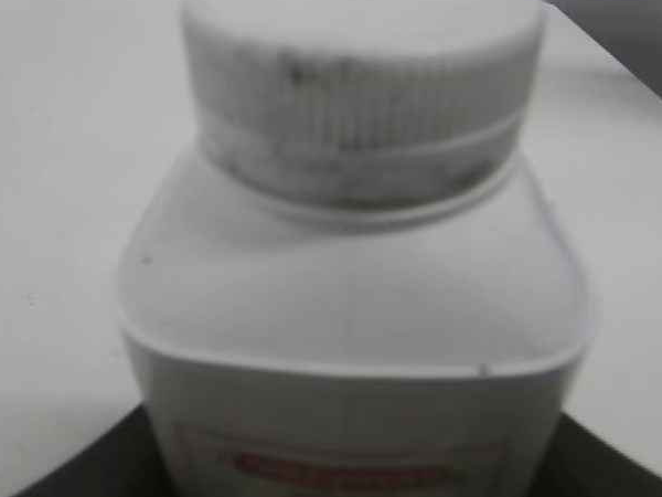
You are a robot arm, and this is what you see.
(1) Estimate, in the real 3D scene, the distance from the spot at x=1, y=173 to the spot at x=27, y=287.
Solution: about 8.2 centimetres
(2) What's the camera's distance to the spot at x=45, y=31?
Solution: about 39.0 centimetres
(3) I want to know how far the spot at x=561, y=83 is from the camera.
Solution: about 36.5 centimetres
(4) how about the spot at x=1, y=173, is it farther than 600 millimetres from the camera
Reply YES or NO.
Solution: NO
